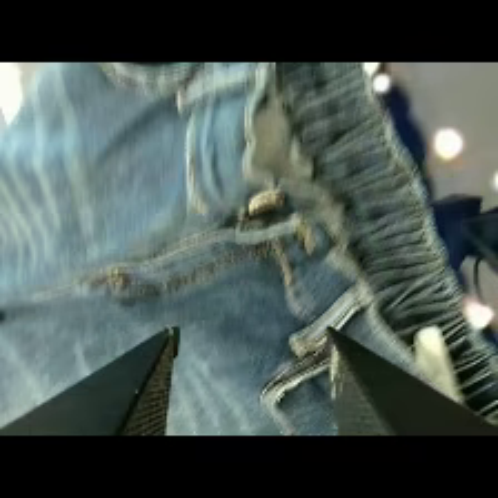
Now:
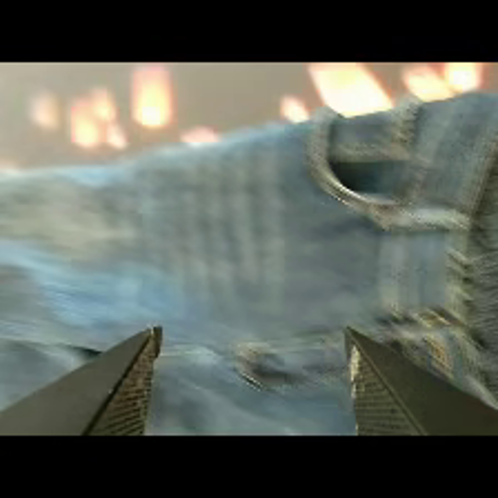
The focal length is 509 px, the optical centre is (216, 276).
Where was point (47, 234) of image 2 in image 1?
out of view
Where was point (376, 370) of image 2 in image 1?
on the gripper
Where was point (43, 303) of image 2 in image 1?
out of view
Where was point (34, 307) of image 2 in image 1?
out of view
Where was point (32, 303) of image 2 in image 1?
out of view
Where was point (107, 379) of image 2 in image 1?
on the gripper
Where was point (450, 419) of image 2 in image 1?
on the gripper
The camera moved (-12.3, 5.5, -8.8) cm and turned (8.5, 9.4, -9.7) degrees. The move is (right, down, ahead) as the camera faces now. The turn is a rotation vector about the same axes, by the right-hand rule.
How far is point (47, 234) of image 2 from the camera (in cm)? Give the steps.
Match in image 1: out of view, so can't triangulate
Depth by eye: about 47.4 cm
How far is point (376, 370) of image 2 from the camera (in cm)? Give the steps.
Match in image 1: it moves with the camera, so can't triangulate
Depth by eye: about 14.5 cm
